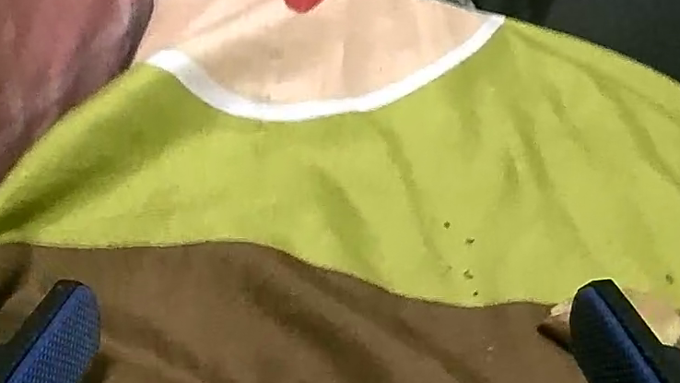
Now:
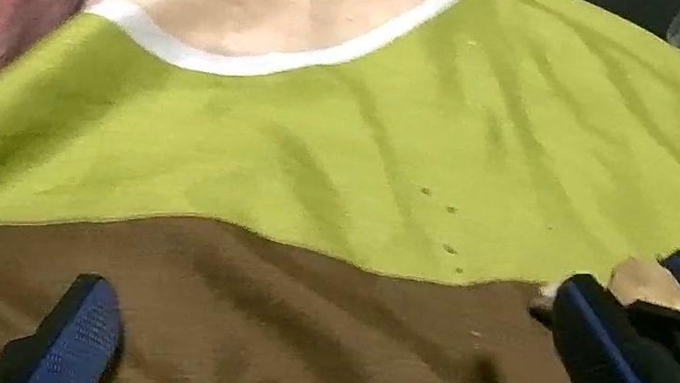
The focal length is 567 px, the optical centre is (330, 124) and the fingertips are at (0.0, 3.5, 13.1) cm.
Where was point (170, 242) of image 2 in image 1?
[220, 264]
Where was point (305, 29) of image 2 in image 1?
[339, 78]
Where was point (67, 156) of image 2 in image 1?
[127, 188]
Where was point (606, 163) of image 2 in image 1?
[614, 197]
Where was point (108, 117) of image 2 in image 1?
[163, 155]
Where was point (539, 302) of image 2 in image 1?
[549, 322]
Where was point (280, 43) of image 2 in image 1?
[316, 92]
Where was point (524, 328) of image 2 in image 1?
[536, 344]
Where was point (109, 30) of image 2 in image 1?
[164, 79]
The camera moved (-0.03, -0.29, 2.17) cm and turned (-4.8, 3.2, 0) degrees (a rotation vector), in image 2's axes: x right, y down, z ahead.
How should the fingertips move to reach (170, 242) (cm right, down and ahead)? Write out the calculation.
In image 1: (220, 264)
Lens distortion: small
With the camera's turn undone = (220, 264) rotated by (4.8, -3.2, 0) degrees = (189, 216)
Disparity in y = 216 - 242 = -26 px
Pixels from centre = 216 - 124 = 92 px
Depth = (focal length · move down - pixels from centre · move ahead) / disparity = (567 · (-0.29) - 92 · 2.17) / (-26) = (-164.43 - 199.64) / (-26) = -364.07 / (-26) = 14.0 cm
Right of the camera ≈ -4.1 cm
Down from the camera ≈ 3.0 cm
From the fingertips = (right, down, depth) - fingertips = (-4.1, 3.0, 14.0) - (0.0, 3.5, 13.1) = (-4.1, -0.5, 0.9) cm
Between the fingers? maybe
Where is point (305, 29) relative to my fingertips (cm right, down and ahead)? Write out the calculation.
In image 1: (339, 78)
Lens distortion: small
With the camera's turn undone = (339, 78) rotated by (4.8, -3.2, 0) degrees = (307, 30)
Disparity in x = 307 - 305 = 2 px, too small to triangulate
Depth ≈ 20.3 cm
Right of the camera = (x - centre x) · depth / focal length = (305 - 330) · 20.3 / 567 = -0.9 cm
Down from the camera = (y - centre y) · depth / focal length = (29 - 124) · 20.3 / 567 = -3.4 cm
From the fingertips = (right, down, depth) - fingertips = (-0.9, -3.4, 20.3) - (0.0, 3.5, 13.1) = (-0.9, -6.9, 7.2) cm
Between the fingers? no
